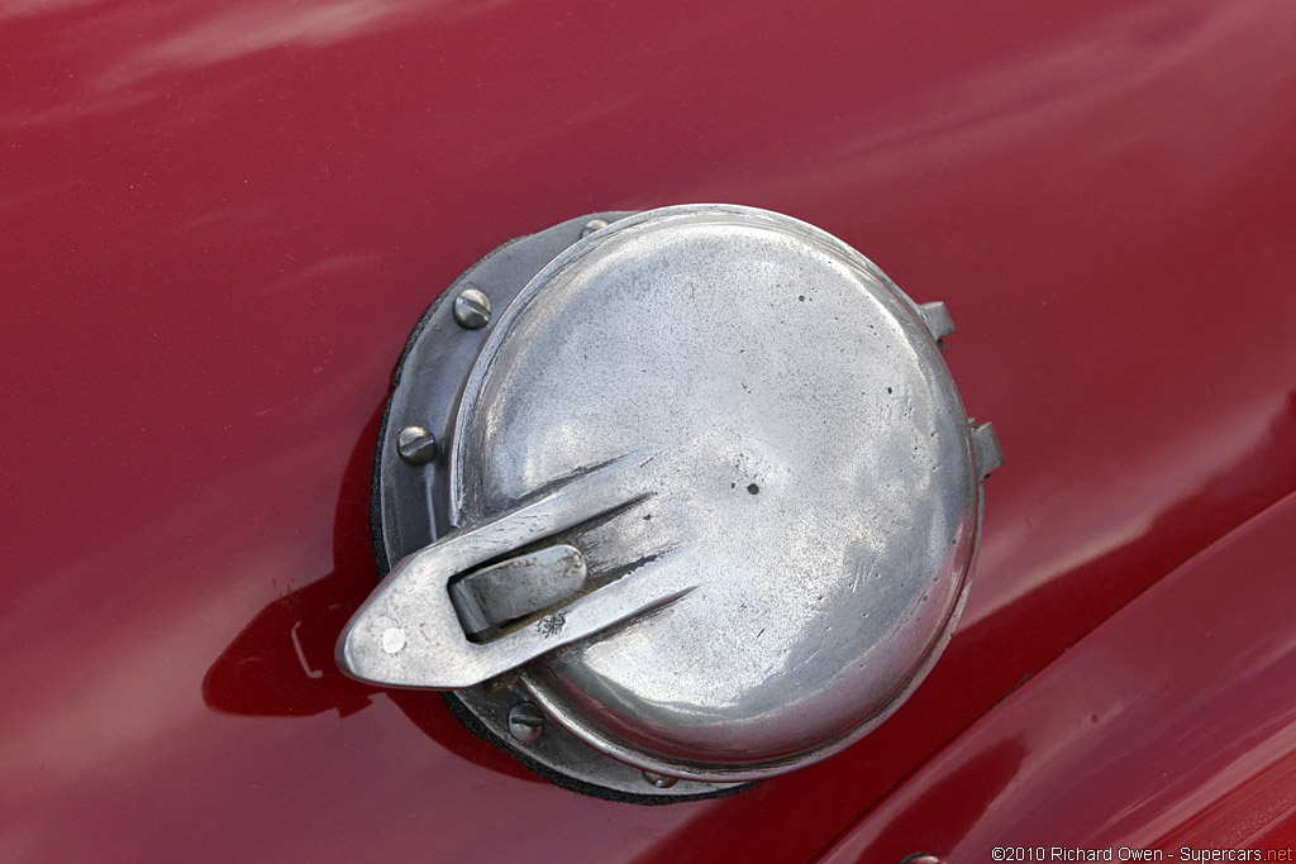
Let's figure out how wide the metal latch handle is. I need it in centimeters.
Probably around 2.6 cm.
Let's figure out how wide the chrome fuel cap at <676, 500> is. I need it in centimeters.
Probably around 11.4 cm.
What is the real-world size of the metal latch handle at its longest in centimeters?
6.4 cm end to end.
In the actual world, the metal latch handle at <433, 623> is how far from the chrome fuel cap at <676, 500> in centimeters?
roughly 5.2 cm
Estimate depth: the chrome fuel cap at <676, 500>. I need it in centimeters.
Roughly 27.4 cm from the viewpoint.
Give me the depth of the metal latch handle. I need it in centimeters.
Depth: 25.6 cm.
